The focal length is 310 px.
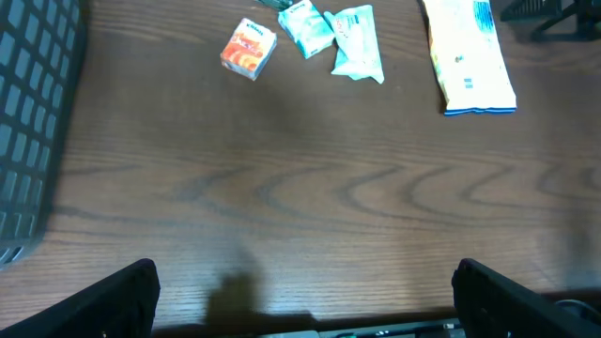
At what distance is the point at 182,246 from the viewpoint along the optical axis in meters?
0.376

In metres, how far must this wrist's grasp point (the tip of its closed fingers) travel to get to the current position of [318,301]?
0.327

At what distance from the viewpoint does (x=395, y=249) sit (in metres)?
0.425

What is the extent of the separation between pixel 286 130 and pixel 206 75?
13.7cm

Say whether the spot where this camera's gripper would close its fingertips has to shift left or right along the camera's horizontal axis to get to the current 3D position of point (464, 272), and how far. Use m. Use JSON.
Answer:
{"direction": "right", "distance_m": 0.047}

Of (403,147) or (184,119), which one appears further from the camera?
(403,147)

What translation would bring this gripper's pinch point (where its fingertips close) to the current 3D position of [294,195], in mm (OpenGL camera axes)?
(-10, -1, -319)

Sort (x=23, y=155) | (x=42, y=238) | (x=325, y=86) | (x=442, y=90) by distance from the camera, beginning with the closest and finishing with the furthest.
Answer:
(x=23, y=155), (x=42, y=238), (x=325, y=86), (x=442, y=90)

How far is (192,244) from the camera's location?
37.9 centimetres

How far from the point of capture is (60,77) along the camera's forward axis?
0.355 metres

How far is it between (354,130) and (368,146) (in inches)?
1.27

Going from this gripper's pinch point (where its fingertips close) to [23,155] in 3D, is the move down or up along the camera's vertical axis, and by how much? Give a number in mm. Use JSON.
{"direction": "up", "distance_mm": 48}

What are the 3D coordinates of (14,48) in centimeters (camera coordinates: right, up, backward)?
(-26.0, 11.0, -27.3)

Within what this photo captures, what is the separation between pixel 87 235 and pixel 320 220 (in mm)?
286

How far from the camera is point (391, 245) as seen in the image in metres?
0.425

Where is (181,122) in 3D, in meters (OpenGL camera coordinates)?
(-0.161, 0.063, -0.407)

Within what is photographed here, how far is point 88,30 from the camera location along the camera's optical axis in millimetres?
409

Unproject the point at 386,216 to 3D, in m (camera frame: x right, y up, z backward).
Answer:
(0.119, -0.066, -0.432)

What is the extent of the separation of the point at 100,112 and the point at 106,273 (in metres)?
0.202

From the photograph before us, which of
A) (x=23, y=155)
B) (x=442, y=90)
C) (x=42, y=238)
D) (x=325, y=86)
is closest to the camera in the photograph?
(x=23, y=155)

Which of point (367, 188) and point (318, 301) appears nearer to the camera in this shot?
point (318, 301)

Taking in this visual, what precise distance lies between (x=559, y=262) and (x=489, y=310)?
1.780ft

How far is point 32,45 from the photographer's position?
0.297 m

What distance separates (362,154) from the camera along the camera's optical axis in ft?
1.459

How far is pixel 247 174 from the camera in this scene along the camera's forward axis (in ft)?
1.341

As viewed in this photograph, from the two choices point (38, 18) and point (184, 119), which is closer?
point (38, 18)

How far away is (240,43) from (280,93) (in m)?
0.085
